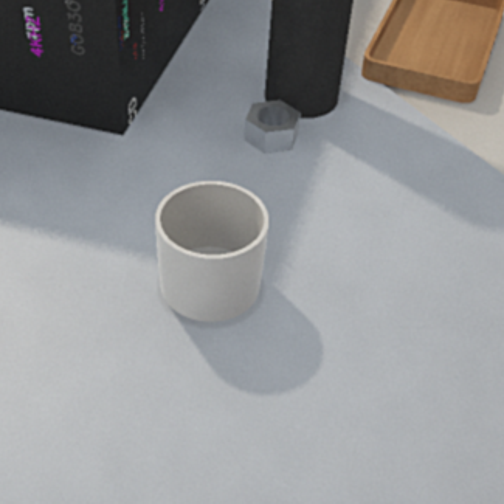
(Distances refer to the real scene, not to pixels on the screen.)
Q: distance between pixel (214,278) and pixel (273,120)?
10.6 cm
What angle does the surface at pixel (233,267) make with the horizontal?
89 degrees
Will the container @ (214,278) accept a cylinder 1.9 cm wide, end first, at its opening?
yes
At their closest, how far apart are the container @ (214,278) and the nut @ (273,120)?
5.5 cm
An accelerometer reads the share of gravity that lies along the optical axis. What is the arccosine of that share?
45 degrees
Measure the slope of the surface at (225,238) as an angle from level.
87 degrees
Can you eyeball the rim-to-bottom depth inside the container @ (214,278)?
2.7 cm
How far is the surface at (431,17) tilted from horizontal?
0 degrees
